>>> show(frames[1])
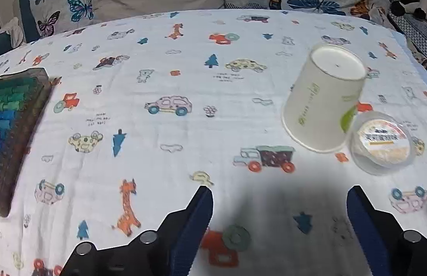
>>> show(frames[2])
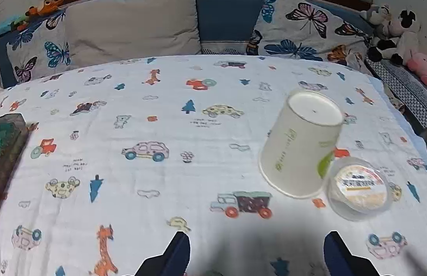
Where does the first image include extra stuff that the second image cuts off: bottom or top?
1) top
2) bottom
2
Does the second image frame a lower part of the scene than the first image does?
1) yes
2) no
2
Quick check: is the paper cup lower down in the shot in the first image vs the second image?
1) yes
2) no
2
